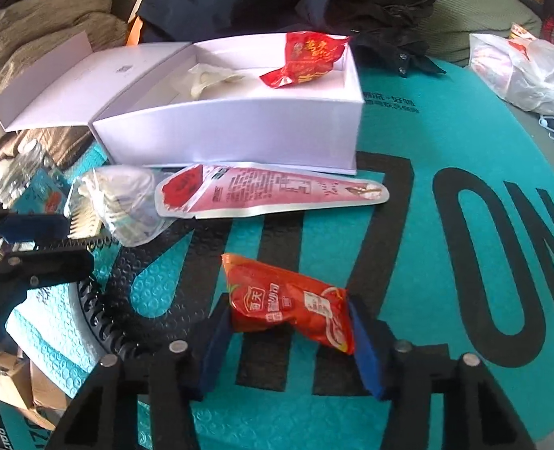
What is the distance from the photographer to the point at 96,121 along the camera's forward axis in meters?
0.15

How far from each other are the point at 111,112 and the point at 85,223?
10.1 centimetres

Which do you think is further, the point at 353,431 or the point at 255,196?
the point at 255,196

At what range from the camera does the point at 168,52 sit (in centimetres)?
23.4

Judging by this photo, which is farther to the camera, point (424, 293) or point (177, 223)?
point (177, 223)

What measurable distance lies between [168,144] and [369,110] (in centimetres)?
18.6

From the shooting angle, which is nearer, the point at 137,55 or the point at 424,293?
the point at 424,293

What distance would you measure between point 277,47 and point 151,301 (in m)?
0.31

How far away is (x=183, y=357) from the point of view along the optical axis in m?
0.07

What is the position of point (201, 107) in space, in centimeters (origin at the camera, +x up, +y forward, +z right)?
(7.2, 13.5, -4.7)

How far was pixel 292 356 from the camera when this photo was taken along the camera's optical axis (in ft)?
0.33

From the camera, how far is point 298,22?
0.848ft

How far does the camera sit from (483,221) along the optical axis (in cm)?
13.4

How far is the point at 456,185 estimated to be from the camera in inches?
6.13

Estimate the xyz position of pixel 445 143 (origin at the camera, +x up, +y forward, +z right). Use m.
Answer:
(0.080, 0.186, 0.159)

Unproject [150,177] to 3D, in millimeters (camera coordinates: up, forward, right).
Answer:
(33, 152, -87)

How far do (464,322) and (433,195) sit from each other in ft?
0.30

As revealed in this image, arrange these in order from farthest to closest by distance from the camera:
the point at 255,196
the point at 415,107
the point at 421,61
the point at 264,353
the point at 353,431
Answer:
the point at 421,61 → the point at 415,107 → the point at 255,196 → the point at 264,353 → the point at 353,431

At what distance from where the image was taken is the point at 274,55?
272 mm

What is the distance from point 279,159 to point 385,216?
3.08 inches

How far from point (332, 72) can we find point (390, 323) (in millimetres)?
285

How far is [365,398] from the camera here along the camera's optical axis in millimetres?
83

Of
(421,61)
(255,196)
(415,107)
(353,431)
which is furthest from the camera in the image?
(421,61)
